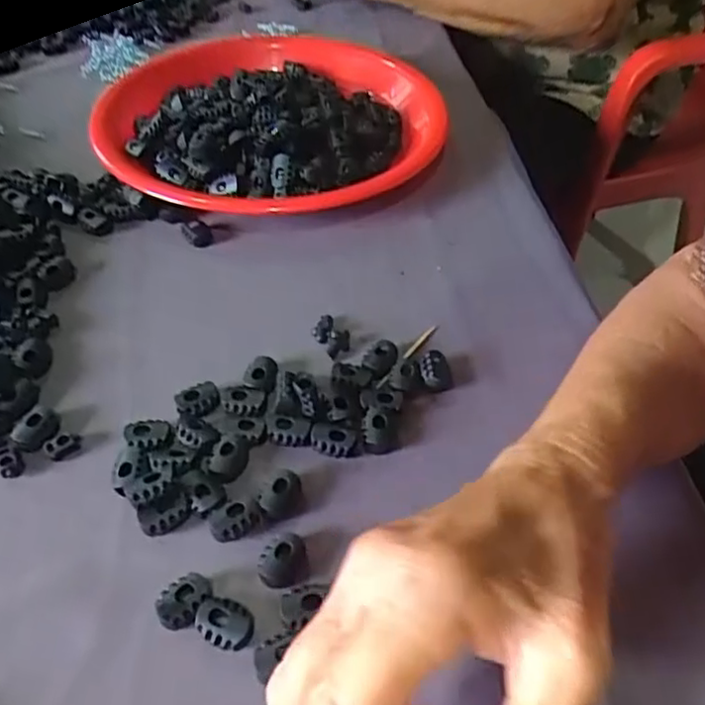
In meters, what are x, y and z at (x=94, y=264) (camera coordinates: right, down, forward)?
(-0.159, -0.054, 0.406)

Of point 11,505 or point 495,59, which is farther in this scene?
point 495,59

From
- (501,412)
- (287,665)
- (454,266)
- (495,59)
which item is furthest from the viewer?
(495,59)

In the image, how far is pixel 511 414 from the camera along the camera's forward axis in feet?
1.11

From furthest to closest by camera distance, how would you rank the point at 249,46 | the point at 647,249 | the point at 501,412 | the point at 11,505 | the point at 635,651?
1. the point at 647,249
2. the point at 249,46
3. the point at 501,412
4. the point at 11,505
5. the point at 635,651

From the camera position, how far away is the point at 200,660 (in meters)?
0.25

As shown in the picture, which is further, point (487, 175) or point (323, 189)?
point (487, 175)

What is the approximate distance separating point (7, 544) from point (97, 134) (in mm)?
287

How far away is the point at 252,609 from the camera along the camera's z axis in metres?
0.27

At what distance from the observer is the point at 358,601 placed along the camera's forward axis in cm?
18.6

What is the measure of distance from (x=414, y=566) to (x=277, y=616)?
111mm

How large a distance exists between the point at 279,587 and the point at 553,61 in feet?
2.11

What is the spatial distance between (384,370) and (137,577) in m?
0.15

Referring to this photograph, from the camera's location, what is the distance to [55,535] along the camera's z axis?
28.6cm

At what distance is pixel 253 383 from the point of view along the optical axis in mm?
335

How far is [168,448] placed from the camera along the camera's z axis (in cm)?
31.0

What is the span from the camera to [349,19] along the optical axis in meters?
0.68

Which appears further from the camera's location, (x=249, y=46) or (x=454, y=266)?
(x=249, y=46)

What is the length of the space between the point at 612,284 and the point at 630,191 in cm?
30.8

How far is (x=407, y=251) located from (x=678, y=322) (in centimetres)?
17.1

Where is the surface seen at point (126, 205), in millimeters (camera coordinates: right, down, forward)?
(-147, -95, 427)

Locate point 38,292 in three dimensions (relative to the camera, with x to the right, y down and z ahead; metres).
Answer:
(-0.180, -0.034, 0.377)

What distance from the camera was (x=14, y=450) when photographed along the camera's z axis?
307 mm
